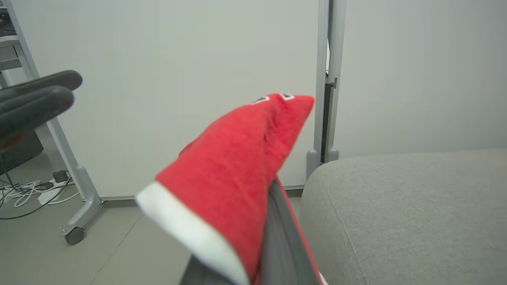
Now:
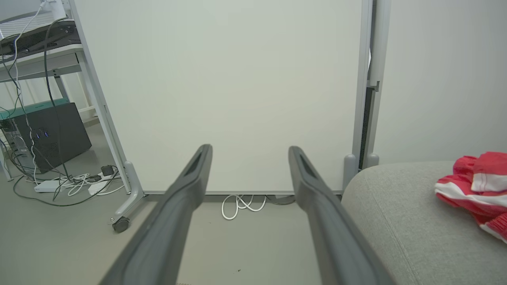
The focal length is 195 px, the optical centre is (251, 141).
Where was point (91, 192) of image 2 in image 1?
[41, 201]
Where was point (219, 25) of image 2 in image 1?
[173, 16]
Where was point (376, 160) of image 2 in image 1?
[336, 154]
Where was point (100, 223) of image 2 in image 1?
[52, 235]
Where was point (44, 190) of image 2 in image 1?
out of view
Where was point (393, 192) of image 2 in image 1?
[346, 187]
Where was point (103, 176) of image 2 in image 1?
[55, 183]
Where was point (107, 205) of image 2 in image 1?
[59, 215]
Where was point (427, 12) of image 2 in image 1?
[379, 10]
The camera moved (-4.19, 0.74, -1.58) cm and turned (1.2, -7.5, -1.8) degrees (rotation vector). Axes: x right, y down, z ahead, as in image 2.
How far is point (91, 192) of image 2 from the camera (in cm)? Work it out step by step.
In image 1: (41, 201)
Lens distortion: too large to triangulate
Depth by eye ≈ 113.4 cm
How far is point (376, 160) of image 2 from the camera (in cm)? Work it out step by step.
In image 1: (336, 154)
Lens distortion: small
With the camera's turn undone = (336, 154) rotated by (-1.2, 7.5, 1.8) degrees = (368, 162)
Disparity in x = 368 - 376 = -8 px, too small to triangulate
Depth by eye ≈ 71.3 cm
